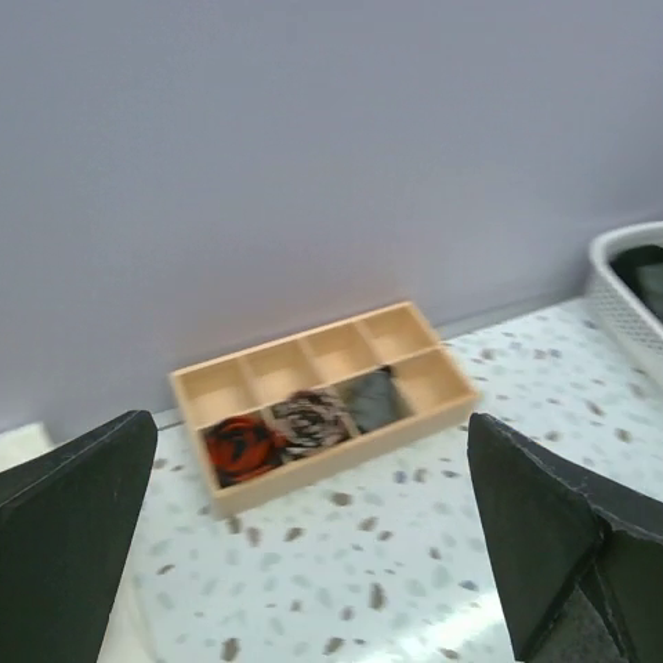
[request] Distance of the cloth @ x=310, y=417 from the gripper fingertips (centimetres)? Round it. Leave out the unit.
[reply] 42
